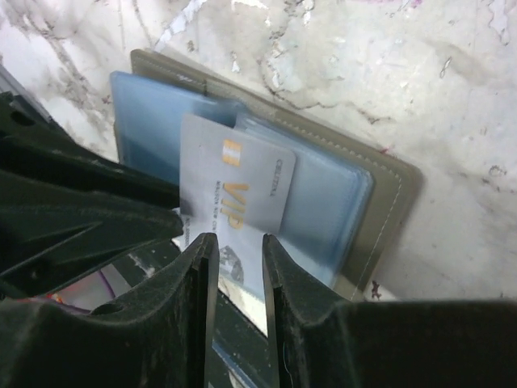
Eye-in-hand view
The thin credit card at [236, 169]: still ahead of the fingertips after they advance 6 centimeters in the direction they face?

no

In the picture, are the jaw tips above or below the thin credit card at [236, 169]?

below

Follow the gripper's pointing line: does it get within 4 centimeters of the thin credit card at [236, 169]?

yes

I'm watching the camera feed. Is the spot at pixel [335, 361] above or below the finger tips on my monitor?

below

